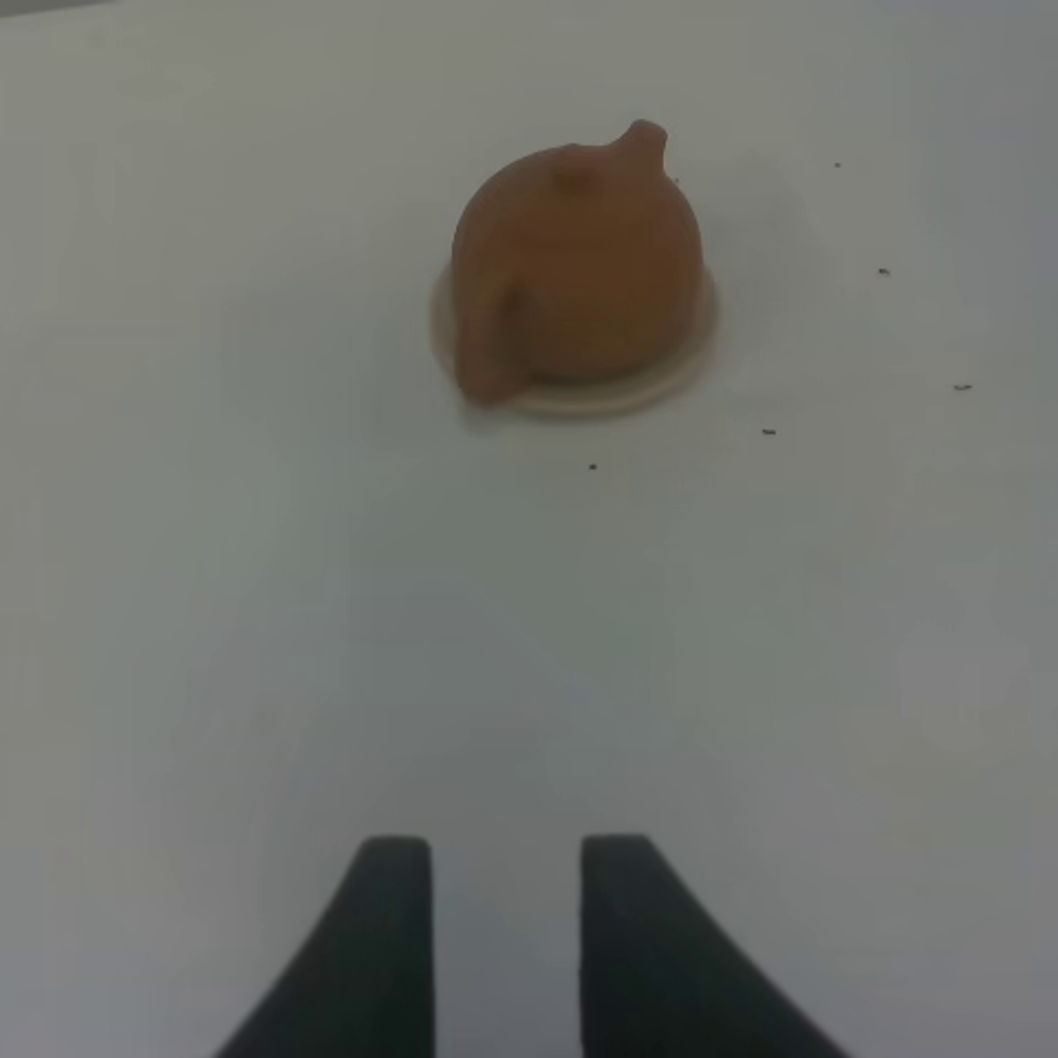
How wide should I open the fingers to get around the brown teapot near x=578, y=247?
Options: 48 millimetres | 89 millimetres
89 millimetres
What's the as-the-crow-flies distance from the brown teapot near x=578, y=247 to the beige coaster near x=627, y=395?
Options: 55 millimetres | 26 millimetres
55 millimetres
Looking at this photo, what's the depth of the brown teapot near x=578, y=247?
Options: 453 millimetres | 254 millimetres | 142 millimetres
453 millimetres
